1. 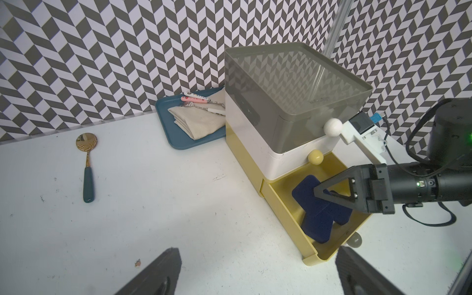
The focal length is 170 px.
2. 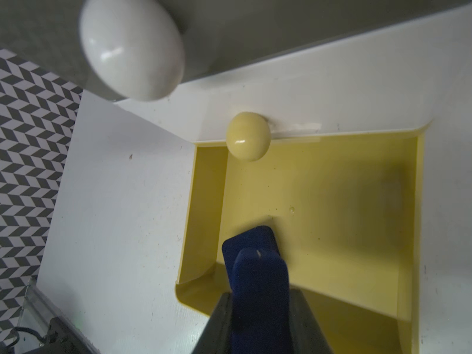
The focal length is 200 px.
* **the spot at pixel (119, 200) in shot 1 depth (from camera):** 0.34 meters
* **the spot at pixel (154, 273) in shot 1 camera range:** 0.07 meters
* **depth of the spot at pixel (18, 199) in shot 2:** 0.53 meters
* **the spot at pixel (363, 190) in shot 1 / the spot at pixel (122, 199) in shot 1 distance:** 0.45 meters
